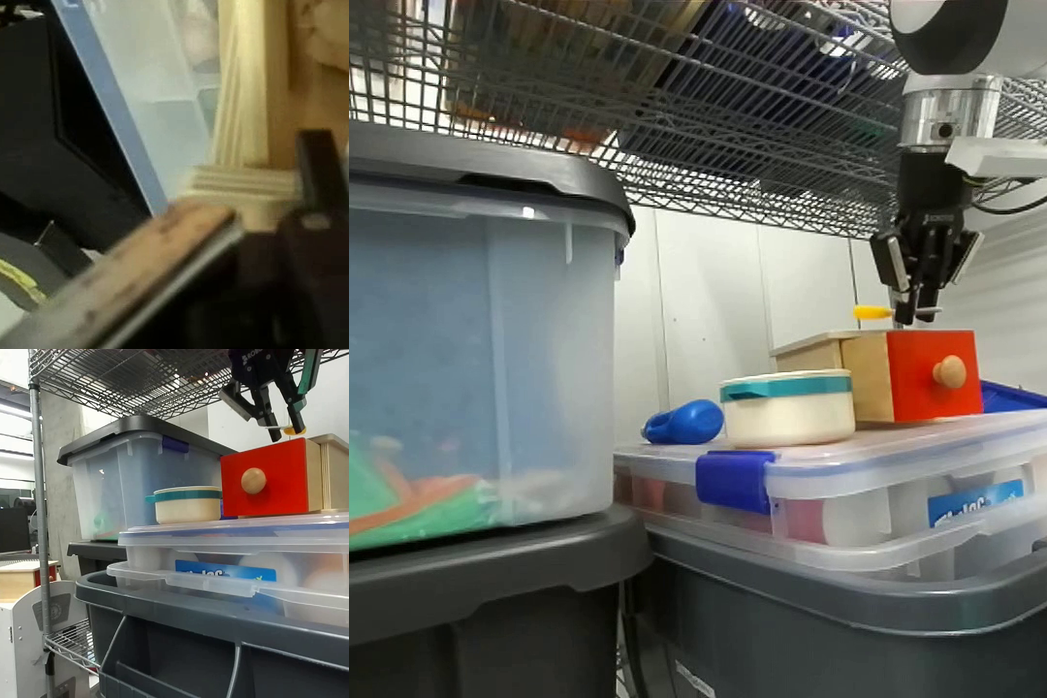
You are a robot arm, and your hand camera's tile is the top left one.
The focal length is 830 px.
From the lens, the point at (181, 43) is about 31.7 centimetres away.
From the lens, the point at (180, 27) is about 31.1 centimetres away.
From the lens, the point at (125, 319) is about 10.5 centimetres away.
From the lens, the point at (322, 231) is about 12.2 centimetres away.
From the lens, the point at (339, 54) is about 24.4 centimetres away.
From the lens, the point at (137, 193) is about 53.3 centimetres away.
